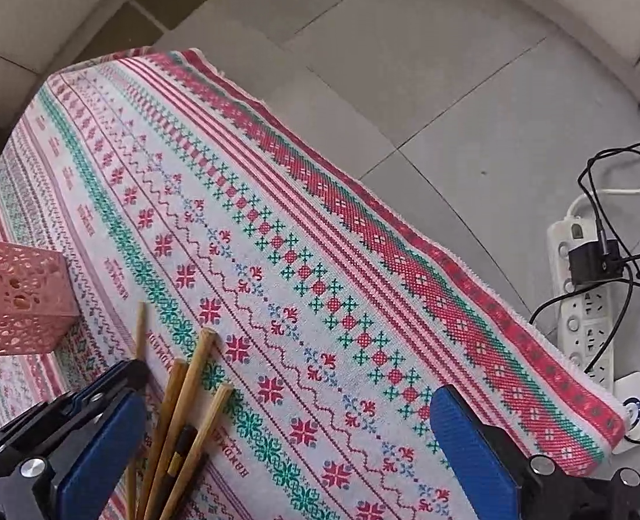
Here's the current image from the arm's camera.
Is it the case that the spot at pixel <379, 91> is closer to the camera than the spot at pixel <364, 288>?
No
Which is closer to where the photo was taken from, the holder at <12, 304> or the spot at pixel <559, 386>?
spot at pixel <559, 386>
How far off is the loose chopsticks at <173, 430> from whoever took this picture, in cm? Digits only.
19.2
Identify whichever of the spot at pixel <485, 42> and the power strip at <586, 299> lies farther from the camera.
spot at pixel <485, 42>
